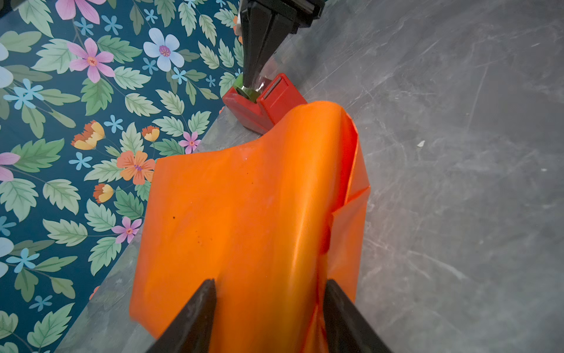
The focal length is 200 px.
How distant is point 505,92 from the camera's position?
5.44 inches

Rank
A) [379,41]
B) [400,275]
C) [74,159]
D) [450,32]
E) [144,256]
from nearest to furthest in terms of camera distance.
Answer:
[400,275] < [144,256] < [450,32] < [379,41] < [74,159]

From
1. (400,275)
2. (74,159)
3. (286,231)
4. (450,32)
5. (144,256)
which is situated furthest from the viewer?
(74,159)

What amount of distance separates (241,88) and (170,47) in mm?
338

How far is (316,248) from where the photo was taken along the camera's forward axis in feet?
0.255

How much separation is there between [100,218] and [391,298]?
53.7 centimetres

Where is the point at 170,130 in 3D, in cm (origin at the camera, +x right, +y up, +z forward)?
(-25.3, 10.8, 48.9)

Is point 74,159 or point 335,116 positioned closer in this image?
point 335,116

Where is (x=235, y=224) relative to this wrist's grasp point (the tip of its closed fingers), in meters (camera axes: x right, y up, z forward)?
(-0.022, 0.025, 0.018)

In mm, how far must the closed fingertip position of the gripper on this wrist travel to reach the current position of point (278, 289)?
23

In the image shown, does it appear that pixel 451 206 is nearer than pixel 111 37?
Yes

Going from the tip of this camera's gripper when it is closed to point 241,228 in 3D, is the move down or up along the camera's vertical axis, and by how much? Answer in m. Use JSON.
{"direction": "up", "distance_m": 0.024}

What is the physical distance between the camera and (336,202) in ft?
0.281

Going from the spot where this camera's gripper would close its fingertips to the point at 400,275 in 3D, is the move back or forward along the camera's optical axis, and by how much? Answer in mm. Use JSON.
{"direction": "forward", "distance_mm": 24}

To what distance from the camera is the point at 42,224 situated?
0.376 meters

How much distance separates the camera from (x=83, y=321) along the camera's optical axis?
356mm

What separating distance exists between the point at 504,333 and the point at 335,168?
102mm

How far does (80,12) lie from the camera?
1.228ft

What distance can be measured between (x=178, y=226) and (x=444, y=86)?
0.247m

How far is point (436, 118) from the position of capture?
0.522 ft

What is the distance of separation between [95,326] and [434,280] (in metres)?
0.468

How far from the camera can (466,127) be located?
14.2 centimetres

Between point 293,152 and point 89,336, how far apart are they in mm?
447

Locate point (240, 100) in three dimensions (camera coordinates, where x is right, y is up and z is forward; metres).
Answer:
(-0.046, 0.102, 0.279)

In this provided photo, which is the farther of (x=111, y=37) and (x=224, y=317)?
(x=111, y=37)

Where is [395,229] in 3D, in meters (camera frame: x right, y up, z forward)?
(0.084, -0.034, 0.134)

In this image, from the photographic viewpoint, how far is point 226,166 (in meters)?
0.158
